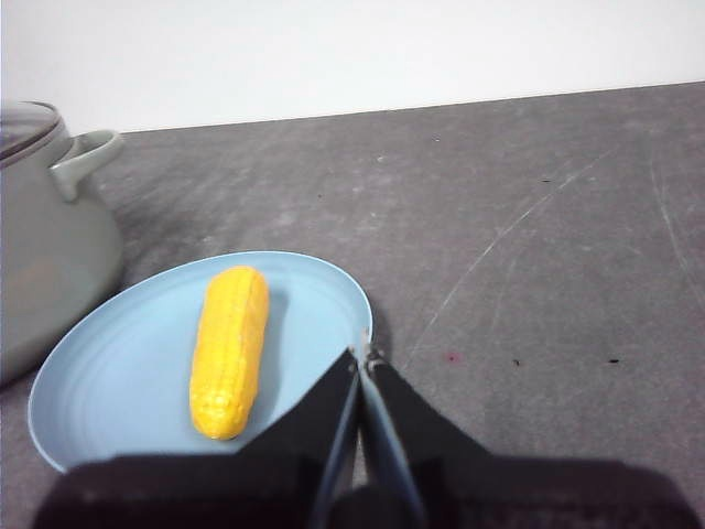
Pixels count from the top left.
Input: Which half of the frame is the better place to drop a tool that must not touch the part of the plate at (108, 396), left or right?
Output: Right
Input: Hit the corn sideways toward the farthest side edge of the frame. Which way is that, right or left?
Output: Right
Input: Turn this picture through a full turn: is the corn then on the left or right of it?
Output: Left
